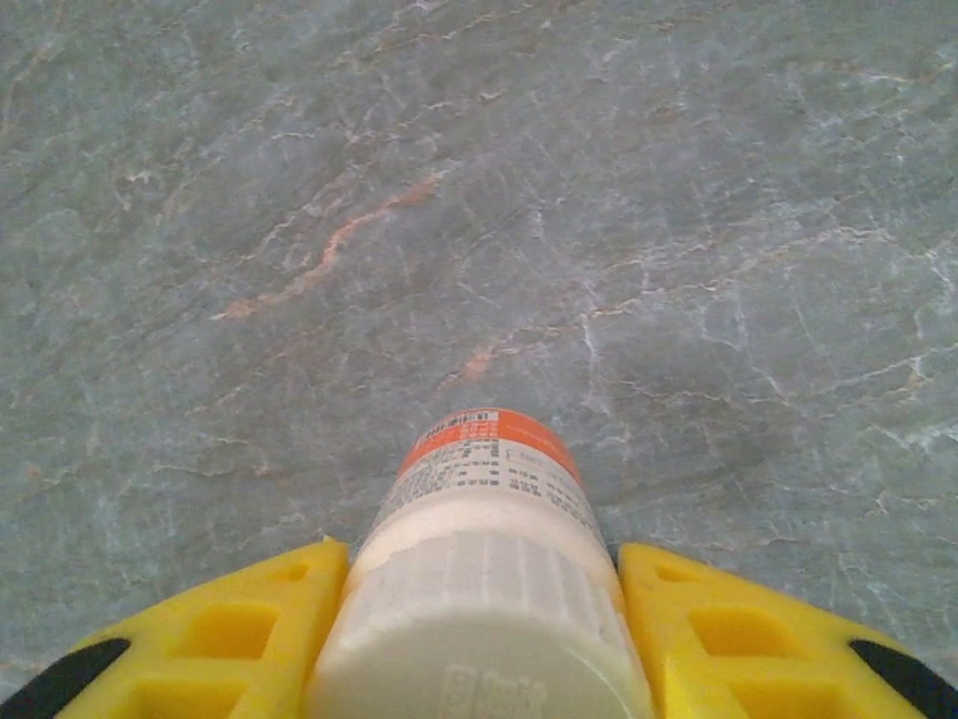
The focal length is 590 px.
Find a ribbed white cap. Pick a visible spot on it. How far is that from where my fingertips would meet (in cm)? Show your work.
Where the fingertips would meet: pixel (487, 574), depth ≈ 9.3 cm
Ribbed white cap: pixel (484, 625), depth ≈ 6.4 cm
Ahead = object depth - fingertip depth = 6.4 - 9.3 = -2.9 cm
Right of the fingertips ≈ 0.0 cm
Down from the fingertips ≈ -0.5 cm
Straight-line distance = √(ahead² + right² + down²) = √((-2.9)² + 0.0² + (-0.5)²) = 2.9 cm
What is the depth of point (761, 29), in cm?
25.9
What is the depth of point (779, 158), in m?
0.257
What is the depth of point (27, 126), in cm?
44.2
